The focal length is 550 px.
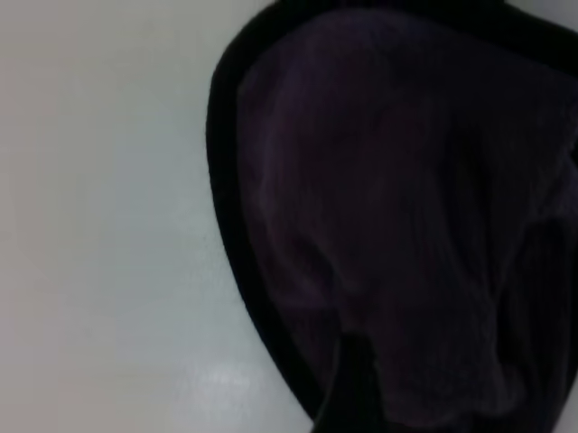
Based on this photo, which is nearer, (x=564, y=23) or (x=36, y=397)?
(x=564, y=23)

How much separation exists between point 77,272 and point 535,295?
0.15m

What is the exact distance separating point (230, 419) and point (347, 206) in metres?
0.09

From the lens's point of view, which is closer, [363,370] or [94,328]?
[363,370]

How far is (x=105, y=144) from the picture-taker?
0.580 feet

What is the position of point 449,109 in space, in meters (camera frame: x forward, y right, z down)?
(0.165, 0.049, -0.033)

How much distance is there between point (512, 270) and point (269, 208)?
0.257 ft

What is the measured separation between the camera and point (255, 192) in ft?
0.58

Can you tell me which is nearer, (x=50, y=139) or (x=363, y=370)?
(x=363, y=370)

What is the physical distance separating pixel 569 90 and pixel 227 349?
0.14m

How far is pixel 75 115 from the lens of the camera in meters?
0.17

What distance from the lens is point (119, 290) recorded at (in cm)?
18.6

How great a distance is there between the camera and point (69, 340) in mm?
189

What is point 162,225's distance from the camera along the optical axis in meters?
0.18

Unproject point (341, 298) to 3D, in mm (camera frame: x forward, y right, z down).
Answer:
(176, 19, 25)

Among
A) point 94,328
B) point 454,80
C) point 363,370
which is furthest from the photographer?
point 94,328

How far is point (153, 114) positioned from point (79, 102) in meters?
0.02

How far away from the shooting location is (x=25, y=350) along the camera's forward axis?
0.619ft

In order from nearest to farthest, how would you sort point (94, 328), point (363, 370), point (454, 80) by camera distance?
point (363, 370) → point (454, 80) → point (94, 328)

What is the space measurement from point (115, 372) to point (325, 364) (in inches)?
2.87

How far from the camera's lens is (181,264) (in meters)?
0.18

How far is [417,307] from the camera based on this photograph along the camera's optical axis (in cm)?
17.2

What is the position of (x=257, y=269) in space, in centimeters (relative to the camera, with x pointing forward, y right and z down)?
(18.2, -0.9, 1.6)
